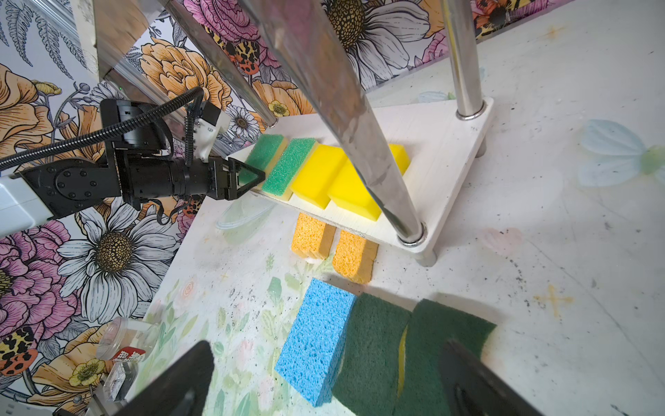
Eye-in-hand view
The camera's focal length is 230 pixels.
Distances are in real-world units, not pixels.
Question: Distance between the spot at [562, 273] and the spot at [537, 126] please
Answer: 17.9 cm.

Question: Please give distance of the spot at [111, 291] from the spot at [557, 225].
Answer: 95.0 cm.

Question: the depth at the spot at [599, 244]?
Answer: 21.1 cm.

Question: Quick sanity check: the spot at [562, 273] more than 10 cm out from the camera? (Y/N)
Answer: Y.

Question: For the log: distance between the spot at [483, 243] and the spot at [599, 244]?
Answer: 8.7 cm.

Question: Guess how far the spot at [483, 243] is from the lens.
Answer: 26.3 cm.

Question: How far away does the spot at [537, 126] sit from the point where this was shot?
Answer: 29.1 cm.

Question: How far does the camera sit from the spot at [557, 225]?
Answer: 23.4 cm.

